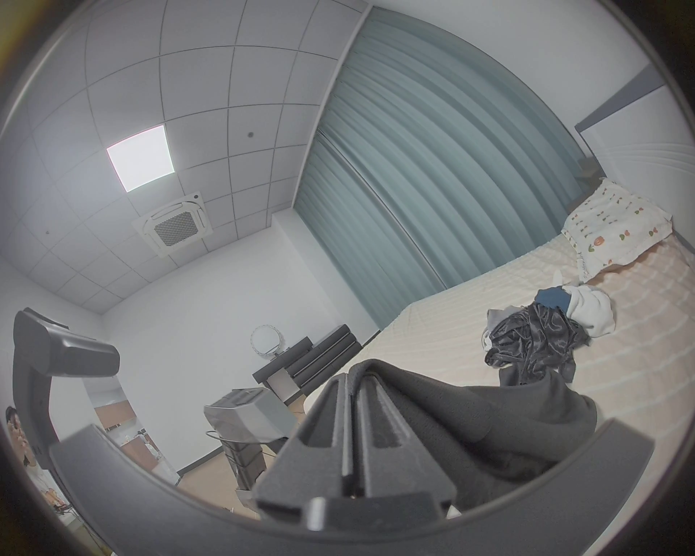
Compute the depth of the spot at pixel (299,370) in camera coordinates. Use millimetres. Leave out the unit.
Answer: 2597
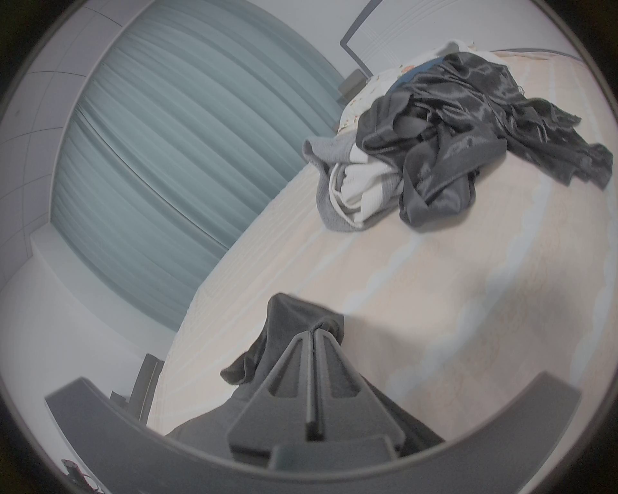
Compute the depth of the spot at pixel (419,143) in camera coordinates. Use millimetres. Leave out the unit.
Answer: 116
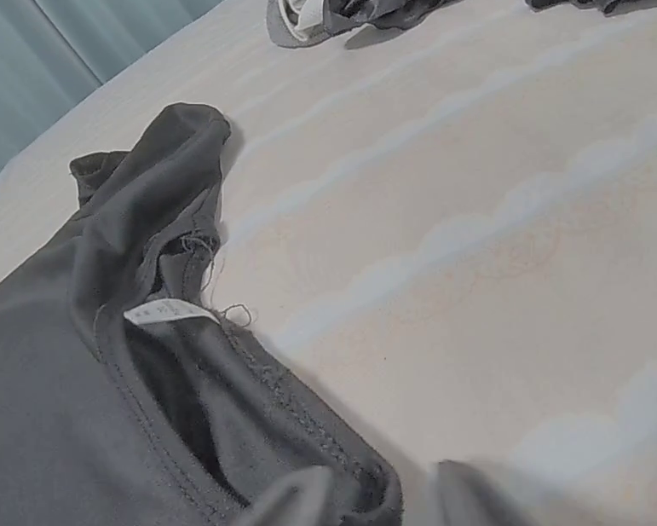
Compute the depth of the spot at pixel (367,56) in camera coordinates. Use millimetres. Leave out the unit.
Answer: 283
